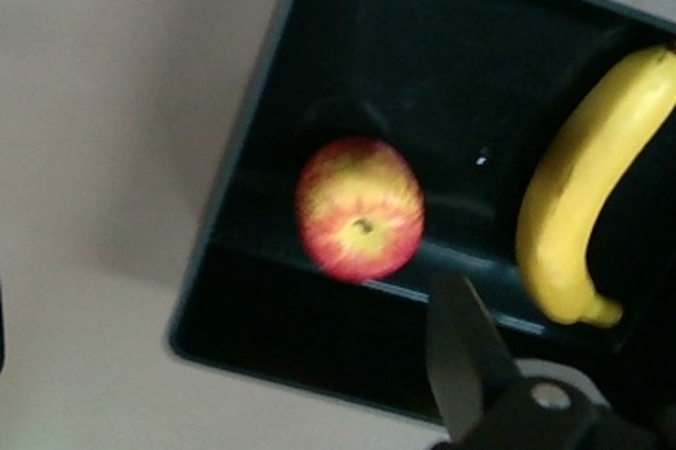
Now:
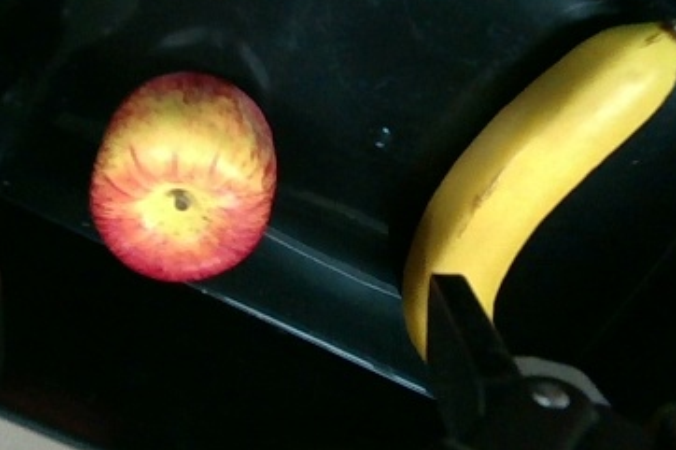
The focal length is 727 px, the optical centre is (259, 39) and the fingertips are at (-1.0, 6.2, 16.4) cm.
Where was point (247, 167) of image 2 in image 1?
[406, 196]
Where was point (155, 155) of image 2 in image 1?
[346, 201]
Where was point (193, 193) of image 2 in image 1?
[372, 220]
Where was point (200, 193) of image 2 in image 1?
[377, 219]
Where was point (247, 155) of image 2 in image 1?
[405, 189]
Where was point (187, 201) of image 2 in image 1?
[369, 226]
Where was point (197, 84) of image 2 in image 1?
[356, 146]
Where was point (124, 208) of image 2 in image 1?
[330, 238]
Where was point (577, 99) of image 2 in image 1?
[617, 109]
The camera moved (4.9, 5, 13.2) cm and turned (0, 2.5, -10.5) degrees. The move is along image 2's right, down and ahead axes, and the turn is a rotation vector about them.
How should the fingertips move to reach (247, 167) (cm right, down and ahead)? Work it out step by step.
In image 1: (406, 196)
Lens distortion: small
Without the rotation = (406, 196) rotated by (0, -2.5, 10.5) degrees = (343, 216)
Disparity in x = 343 - 247 = 96 px
Pixels from centre = 343 - 259 = 84 px
Depth = (focal length * move right - pixels from centre * move ahead) / disparity = (727 * 4.9 - 84 * 13.2) / 96 = (3562.3 - 1108.8) / 96 = 2453.5 / 96 = 25.6 cm
Right of the camera = (x - centre x) * depth / focal length = (247 - 259) * 25.6 / 727 = -0.4 cm
Down from the camera = (y - centre y) * depth / focal length = (167 - 39) * 25.6 / 727 = 4.5 cm
Offset = (right, down, depth) - fingertips = (-0.4, 4.5, 25.6) - (-1.0, 6.2, 16.4) = (0.6, -1.7, 9.2) cm
Would the fingertips close on that exact spot? no
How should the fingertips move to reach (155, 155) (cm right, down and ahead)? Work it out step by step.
In image 1: (346, 201)
Lens distortion: small
Without the rotation = (346, 201) rotated by (0, -2.5, 10.5) degrees = (283, 211)
Disparity in x = 283 - 155 = 128 px
Pixels from centre = 283 - 259 = 24 px
Depth = (focal length * move right - pixels from centre * move ahead) / disparity = (727 * 4.9 - 24 * 13.2) / 128 = (3562.3 - 316.8) / 128 = 3245.5 / 128 = 25.4 cm
Right of the camera = (x - centre x) * depth / focal length = (155 - 259) * 25.4 / 727 = -3.6 cm
Down from the camera = (y - centre y) * depth / focal length = (155 - 39) * 25.4 / 727 = 4.1 cm
Offset = (right, down, depth) - fingertips = (-3.6, 4.1, 25.4) - (-1.0, 6.2, 16.4) = (-2.6, -2.1, 9.0) cm
Would the fingertips close on that exact spot? no
